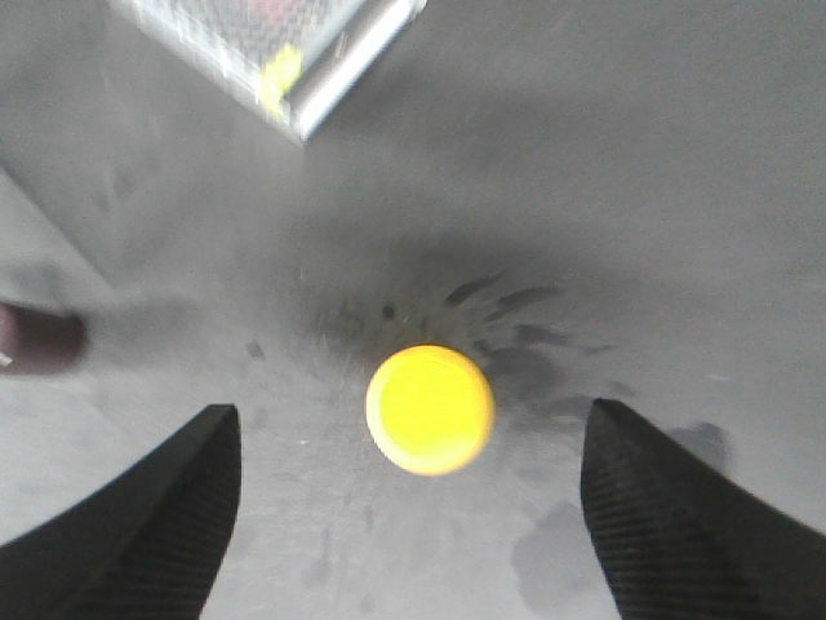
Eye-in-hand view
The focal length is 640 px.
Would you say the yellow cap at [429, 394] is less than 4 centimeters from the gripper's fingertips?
no
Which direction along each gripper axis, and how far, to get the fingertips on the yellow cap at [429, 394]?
right by 0.6 centimeters, then down by 2.9 centimeters, then forward by 7.0 centimeters
